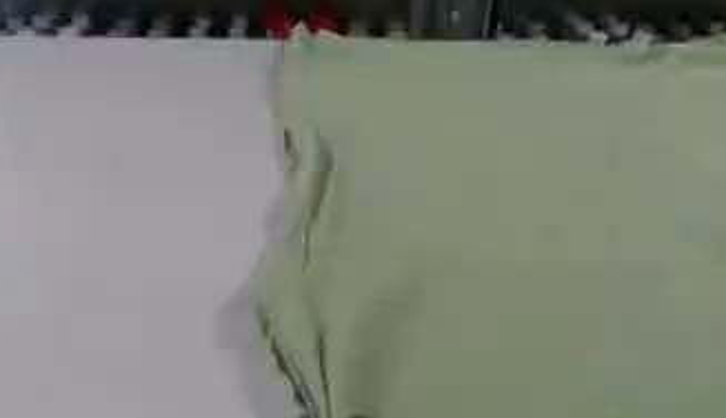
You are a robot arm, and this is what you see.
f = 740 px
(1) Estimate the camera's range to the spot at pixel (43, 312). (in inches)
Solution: That's 10.4in.
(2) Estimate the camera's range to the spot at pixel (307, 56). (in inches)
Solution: That's 18.5in.
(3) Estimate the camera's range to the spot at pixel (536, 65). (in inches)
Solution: That's 18.6in.
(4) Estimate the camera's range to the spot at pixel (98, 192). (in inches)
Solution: That's 13.3in.
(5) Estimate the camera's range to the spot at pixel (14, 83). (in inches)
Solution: That's 17.1in.
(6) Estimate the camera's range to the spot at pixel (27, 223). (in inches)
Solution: That's 12.2in.
